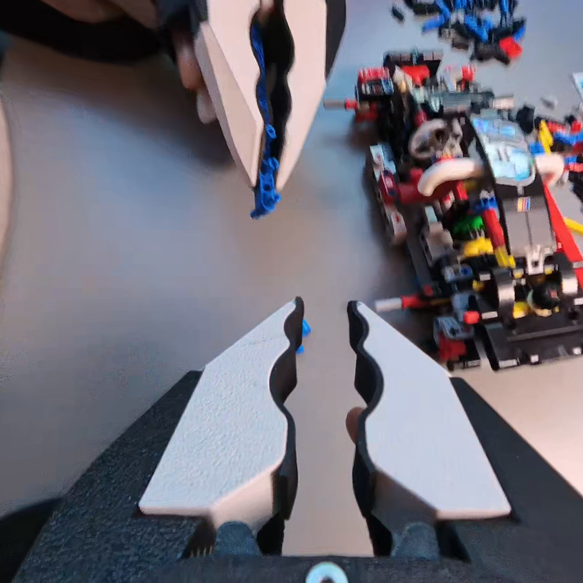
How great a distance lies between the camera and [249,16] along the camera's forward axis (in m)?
0.18

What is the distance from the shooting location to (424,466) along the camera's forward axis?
0.210ft

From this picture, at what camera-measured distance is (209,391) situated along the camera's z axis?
89mm

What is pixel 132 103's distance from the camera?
0.28 m

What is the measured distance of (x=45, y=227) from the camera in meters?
0.23

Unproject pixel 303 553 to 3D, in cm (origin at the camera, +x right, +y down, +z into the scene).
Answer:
(0.6, 12.2, 15.1)

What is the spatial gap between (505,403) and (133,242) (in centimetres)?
23.6

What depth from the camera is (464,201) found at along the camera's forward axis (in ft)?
0.66

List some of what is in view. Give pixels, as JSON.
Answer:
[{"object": "partly built lego car", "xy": [497, 229]}]

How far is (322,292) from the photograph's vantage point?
0.21 meters

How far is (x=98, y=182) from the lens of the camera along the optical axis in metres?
0.25

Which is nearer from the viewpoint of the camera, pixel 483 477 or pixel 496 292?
pixel 483 477

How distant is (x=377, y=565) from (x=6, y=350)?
21.9 centimetres

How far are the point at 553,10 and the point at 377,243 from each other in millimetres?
335

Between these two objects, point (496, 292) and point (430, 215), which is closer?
point (496, 292)

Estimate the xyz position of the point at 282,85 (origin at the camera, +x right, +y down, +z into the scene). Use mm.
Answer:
(-2, -96, 187)

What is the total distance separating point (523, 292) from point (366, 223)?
0.11m
